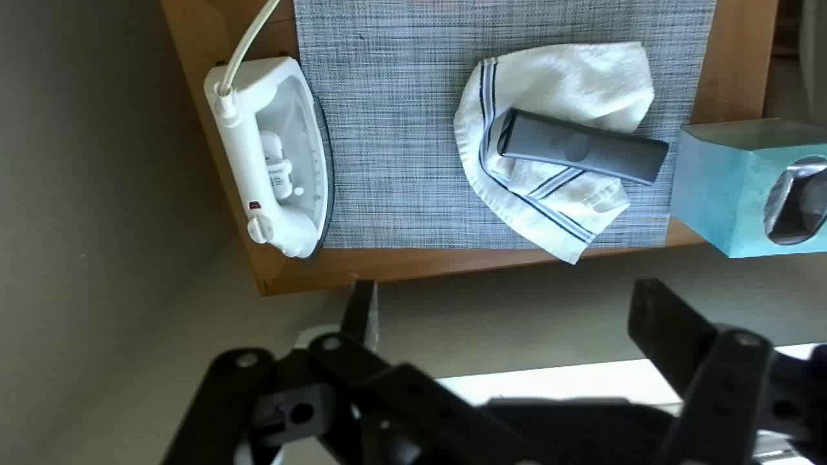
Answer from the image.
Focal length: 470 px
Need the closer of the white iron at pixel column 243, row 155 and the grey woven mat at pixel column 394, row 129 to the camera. Between the white iron at pixel column 243, row 155 and the grey woven mat at pixel column 394, row 129, the one closer to the camera is the white iron.
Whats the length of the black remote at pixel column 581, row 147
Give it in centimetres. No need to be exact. The longest visible dimension of the black remote at pixel column 581, row 147 is 20 cm.
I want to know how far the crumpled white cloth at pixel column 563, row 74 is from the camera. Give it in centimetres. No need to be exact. From the lens, the crumpled white cloth at pixel column 563, row 74 is about 50 cm away.
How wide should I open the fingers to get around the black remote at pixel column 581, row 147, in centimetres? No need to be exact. To grasp the black remote at pixel column 581, row 147, the gripper must open about 5 cm.
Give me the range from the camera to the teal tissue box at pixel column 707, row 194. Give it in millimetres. Seen from the camera, the teal tissue box at pixel column 707, row 194 lies at a depth of 517 mm.
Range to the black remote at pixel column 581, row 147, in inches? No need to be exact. From where the picture was taken, the black remote at pixel column 581, row 147 is about 20 in away.
